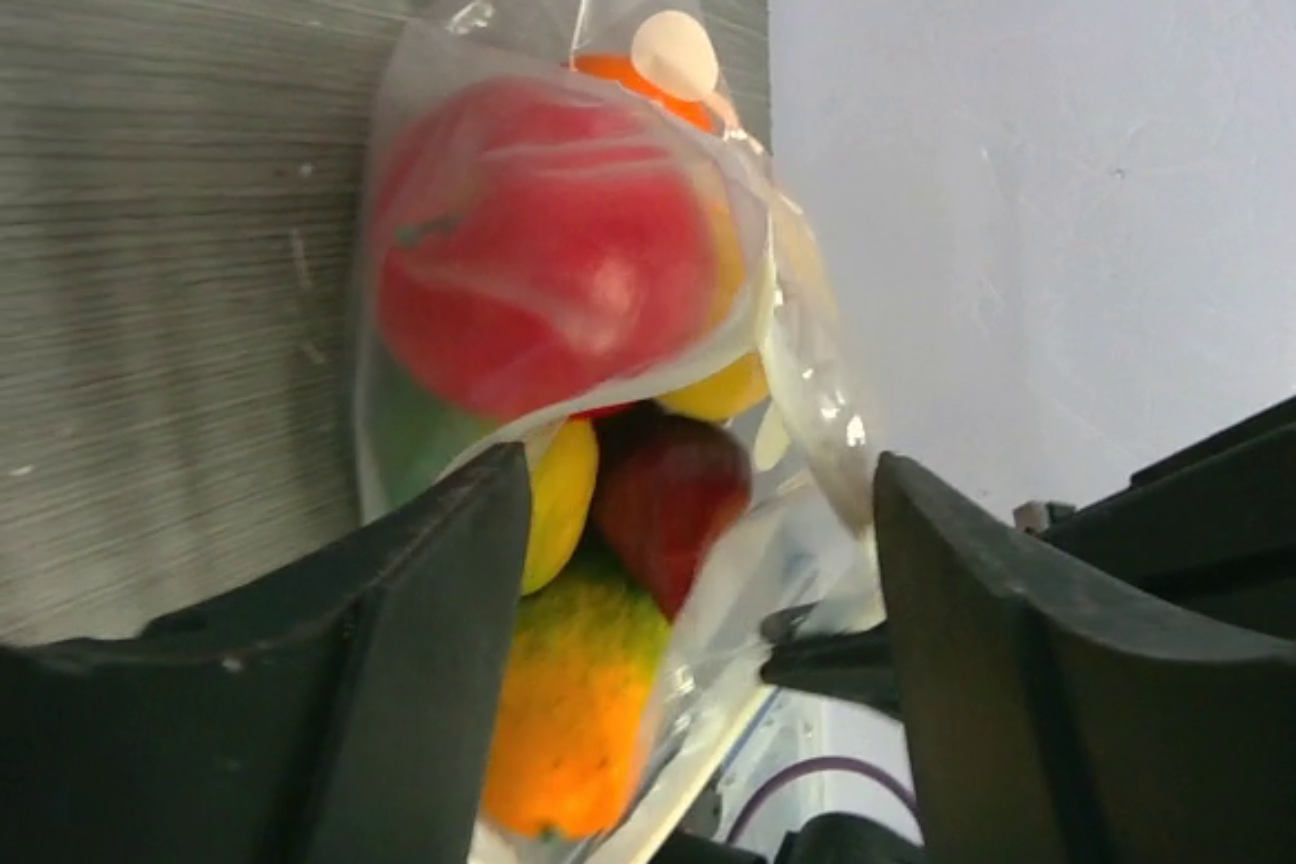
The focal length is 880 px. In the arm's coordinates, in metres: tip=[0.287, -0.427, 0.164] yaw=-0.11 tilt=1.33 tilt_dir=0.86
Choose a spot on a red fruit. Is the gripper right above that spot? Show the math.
Red fruit: at (496, 314)
Spot straight below the gripper: (146, 444)
Error right in the picture ≈ 0.009 m
Error up in the picture ≈ 0.029 m
Picture right, in the arm's axes = (cos(yaw), sin(yaw)) = (cos(-0.11), sin(-0.11)) = (0.994, -0.110)
Picture up, in the arm's axes = (-sin(yaw), cos(yaw)) = (0.110, 0.994)
Move = error right · picture right + error up · picture up = 0.009 · (0.994, -0.110) + 0.029 · (0.110, 0.994) = (0.012, 0.028) m
Target = tip + move = (0.287, -0.427) + (0.012, 0.028) = (0.299, -0.399) m
Length of the move = √(0.012² + 0.028²) = 0.030 m
Lined up (within 0.02 m)? 0.030 ≥ 0.02, so no
